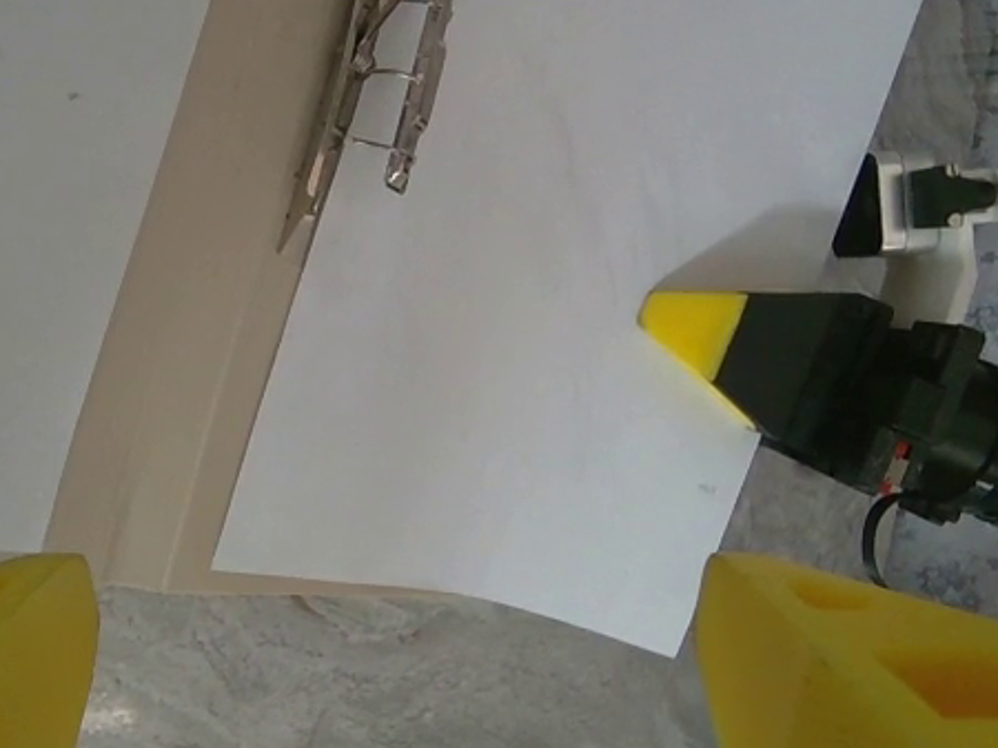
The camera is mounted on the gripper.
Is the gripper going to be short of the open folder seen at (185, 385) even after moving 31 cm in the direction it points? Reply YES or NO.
NO
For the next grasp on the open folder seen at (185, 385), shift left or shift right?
left
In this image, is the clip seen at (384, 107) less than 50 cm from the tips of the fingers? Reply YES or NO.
YES
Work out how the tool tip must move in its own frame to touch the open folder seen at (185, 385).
left by 6.1 cm / down by 6.7 cm / forward by 14.6 cm
